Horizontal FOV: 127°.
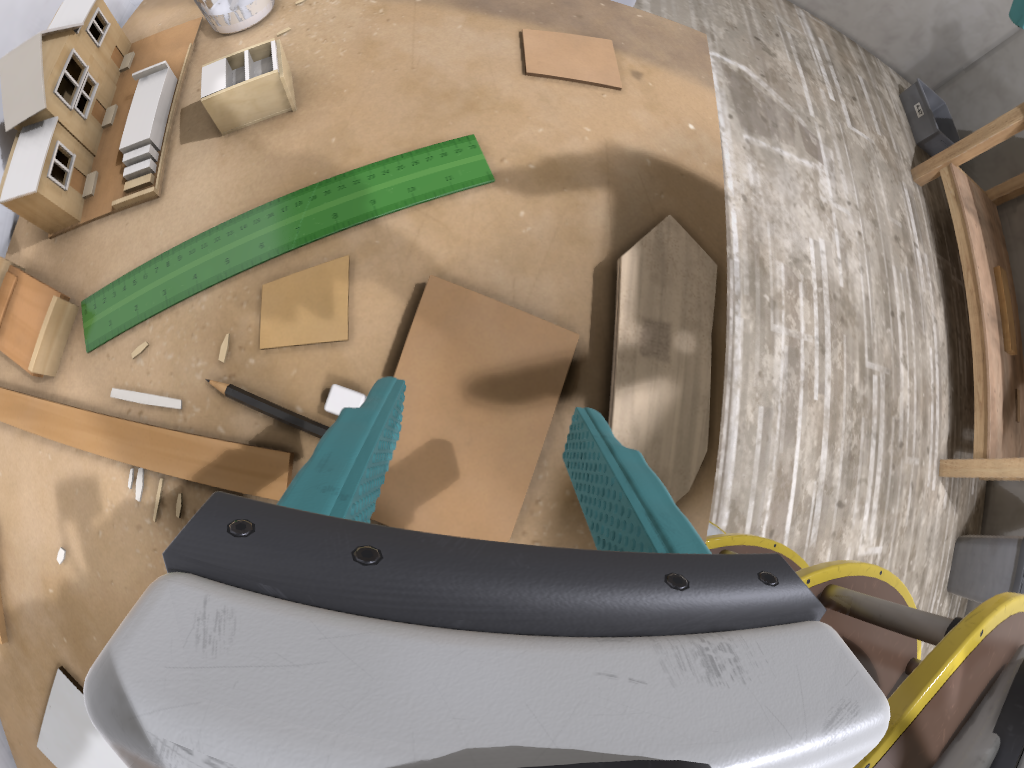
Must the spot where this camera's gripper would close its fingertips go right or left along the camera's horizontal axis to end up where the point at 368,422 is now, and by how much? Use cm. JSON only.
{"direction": "left", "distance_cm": 3.2}

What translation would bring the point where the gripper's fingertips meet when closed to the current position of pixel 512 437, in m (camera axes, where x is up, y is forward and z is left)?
(-0.015, 0.069, -0.010)

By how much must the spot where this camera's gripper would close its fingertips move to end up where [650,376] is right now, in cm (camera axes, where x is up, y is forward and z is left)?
(1.9, 7.9, -9.1)

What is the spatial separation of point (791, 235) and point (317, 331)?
1496 mm

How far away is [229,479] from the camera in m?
0.230

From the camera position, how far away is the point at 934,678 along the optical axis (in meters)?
0.173

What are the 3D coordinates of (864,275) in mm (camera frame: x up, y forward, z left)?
(390, 1301, -1268)

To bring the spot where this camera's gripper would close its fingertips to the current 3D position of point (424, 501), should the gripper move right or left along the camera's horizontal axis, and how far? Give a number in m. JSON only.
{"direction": "left", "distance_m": 0.037}

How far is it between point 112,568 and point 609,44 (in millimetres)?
550

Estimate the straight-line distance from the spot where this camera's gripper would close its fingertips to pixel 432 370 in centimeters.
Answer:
7.8

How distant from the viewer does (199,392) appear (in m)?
0.240

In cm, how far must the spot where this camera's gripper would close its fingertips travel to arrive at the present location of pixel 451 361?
7.7

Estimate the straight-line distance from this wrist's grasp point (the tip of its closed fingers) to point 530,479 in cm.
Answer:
8.0

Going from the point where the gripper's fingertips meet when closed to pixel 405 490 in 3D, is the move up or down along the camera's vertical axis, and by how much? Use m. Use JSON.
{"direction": "down", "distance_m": 0.043}

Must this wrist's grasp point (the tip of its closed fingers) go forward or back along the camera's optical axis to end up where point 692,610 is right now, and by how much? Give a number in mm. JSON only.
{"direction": "back", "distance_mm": 122}

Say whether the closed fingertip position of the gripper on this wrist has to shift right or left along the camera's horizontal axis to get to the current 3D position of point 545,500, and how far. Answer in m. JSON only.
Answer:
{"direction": "right", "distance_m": 0.030}

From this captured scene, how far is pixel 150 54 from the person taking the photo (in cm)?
25.1

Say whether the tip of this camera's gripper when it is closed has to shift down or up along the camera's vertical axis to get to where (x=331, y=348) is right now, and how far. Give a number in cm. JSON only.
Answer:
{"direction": "up", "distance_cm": 3.5}

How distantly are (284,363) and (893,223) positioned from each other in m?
2.152

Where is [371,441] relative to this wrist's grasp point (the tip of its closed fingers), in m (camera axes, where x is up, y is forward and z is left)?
(-0.001, -0.062, 0.028)
